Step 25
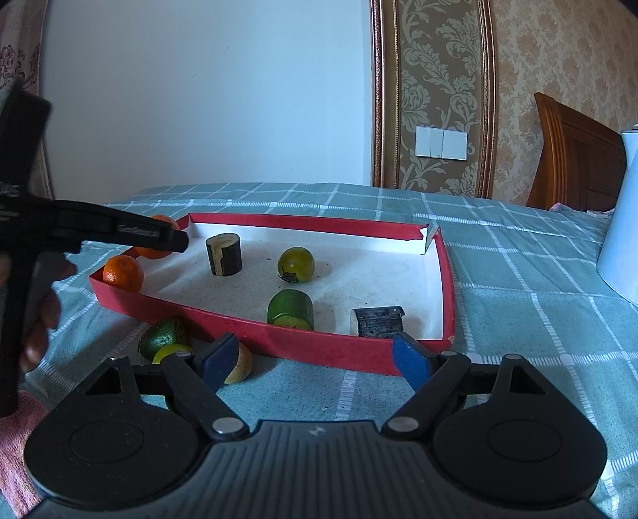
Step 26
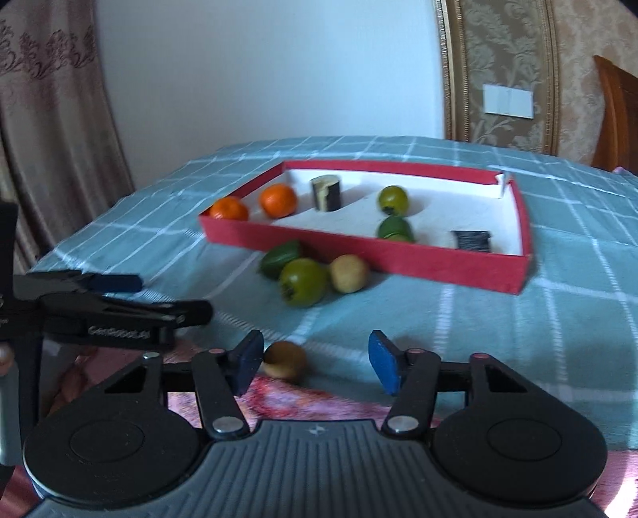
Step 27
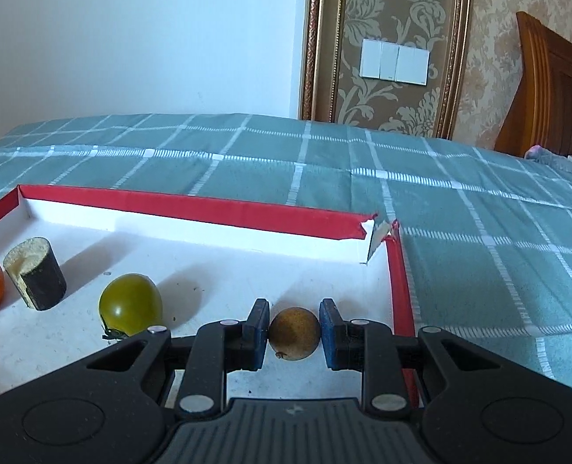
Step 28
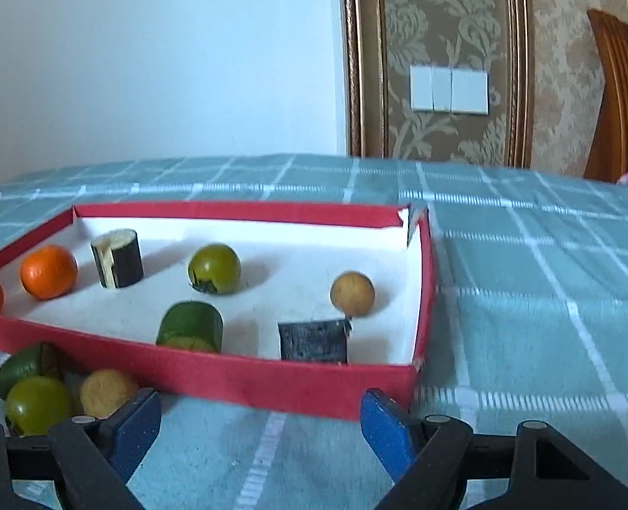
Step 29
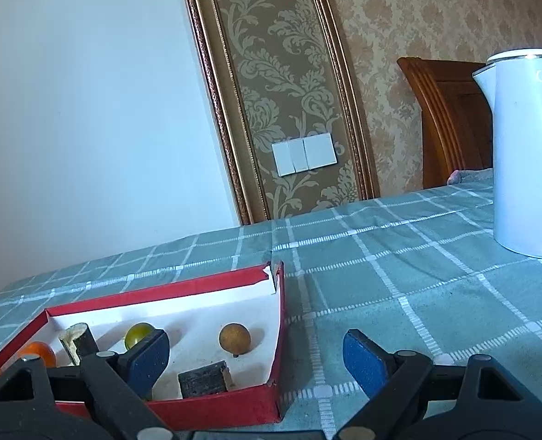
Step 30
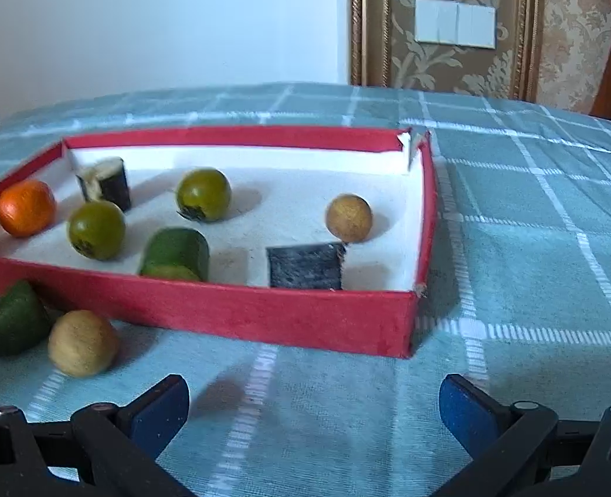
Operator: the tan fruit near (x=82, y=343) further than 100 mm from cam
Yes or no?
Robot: Yes
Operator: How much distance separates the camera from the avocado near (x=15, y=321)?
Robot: The avocado near (x=15, y=321) sits about 167 mm away.
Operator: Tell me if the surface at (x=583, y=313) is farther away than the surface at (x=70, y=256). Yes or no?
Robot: No
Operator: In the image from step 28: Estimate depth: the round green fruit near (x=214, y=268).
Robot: 270 mm, roughly.
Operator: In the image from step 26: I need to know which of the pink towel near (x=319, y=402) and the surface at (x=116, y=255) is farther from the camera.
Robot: The surface at (x=116, y=255), I'd say.
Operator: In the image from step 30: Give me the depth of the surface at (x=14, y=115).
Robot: Around 655 mm.
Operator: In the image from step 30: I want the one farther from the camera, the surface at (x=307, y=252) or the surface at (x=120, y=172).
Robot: My answer is the surface at (x=120, y=172).
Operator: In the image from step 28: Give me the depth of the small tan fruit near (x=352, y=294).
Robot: 248 mm or so.
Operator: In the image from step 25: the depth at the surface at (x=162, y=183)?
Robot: Depth: 876 mm.
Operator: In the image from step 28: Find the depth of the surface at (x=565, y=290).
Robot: Approximately 288 mm.
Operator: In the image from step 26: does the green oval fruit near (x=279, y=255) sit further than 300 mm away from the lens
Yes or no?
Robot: No
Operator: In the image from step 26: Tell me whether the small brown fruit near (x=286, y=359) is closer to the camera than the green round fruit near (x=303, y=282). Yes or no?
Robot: Yes
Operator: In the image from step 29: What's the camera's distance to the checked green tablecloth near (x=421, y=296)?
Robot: 293 mm, roughly.
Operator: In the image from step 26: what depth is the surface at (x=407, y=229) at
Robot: 232 mm, roughly.
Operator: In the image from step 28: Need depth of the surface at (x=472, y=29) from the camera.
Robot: It's about 773 mm away.
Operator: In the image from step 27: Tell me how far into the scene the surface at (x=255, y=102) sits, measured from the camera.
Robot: It's roughly 738 mm from the lens.
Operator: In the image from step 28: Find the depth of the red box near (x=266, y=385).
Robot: The camera is 179 mm from the red box near (x=266, y=385).
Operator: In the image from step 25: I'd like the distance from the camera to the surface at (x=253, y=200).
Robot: It's roughly 543 mm from the lens.
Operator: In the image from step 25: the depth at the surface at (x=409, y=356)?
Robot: Close to 110 mm.
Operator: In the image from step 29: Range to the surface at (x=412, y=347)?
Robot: It's 230 mm away.
